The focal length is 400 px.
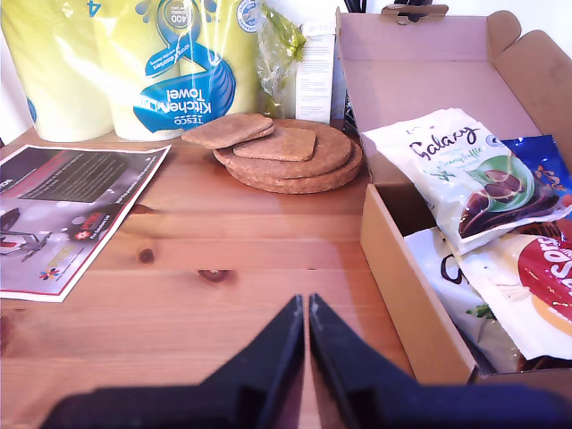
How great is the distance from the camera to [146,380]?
0.850 ft

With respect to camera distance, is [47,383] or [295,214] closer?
[47,383]

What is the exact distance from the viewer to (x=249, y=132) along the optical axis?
516 mm

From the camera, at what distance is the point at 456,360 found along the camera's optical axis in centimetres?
20.7

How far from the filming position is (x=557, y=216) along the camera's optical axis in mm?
307

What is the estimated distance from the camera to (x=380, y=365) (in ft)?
0.28

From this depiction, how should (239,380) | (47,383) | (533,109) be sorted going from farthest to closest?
(533,109), (47,383), (239,380)

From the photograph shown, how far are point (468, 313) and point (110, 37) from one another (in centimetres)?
50.9

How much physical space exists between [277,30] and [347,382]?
52.8cm

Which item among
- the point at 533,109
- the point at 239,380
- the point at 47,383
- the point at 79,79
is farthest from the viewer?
the point at 79,79

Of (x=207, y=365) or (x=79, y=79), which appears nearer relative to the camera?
(x=207, y=365)

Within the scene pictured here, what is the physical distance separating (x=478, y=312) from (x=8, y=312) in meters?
0.34

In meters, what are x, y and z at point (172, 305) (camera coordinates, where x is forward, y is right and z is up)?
(0.315, -0.093, -0.067)

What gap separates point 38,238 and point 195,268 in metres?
0.16

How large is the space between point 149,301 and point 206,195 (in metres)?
0.17

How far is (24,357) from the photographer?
0.27m

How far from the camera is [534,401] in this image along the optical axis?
2.11 inches

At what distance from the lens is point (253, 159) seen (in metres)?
0.49

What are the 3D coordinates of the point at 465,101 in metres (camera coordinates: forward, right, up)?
(0.436, 0.185, 0.126)

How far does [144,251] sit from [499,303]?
11.47 inches

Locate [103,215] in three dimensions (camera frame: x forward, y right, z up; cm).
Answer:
(42.2, -19.6, 0.4)

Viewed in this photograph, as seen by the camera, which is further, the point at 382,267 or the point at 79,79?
the point at 79,79

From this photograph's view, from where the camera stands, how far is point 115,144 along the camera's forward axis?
57.9cm
